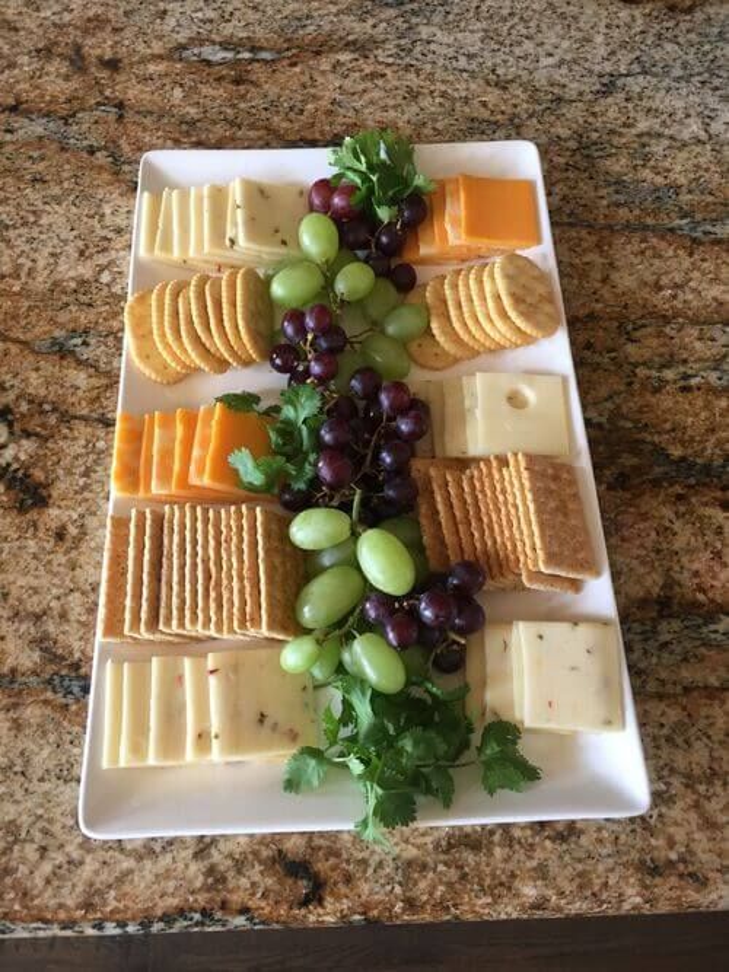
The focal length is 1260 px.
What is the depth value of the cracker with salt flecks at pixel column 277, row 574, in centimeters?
about 56.1cm
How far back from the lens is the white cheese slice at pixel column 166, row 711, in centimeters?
about 54.3cm
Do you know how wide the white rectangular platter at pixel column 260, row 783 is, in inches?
about 8.7in
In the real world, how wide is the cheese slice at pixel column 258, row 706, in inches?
about 1.9in
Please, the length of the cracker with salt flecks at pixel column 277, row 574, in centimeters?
about 5.8cm
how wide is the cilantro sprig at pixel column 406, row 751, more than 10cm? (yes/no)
no
